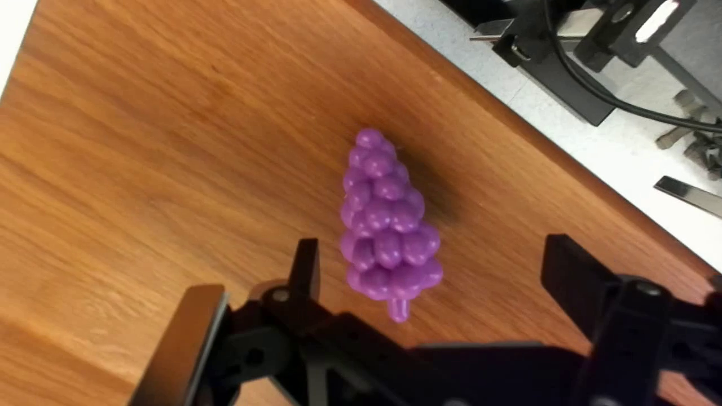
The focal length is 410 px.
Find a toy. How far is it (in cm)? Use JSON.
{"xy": [390, 241], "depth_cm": 16.1}
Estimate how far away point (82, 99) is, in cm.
18.5
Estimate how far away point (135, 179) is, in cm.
19.8
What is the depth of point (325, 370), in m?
0.093
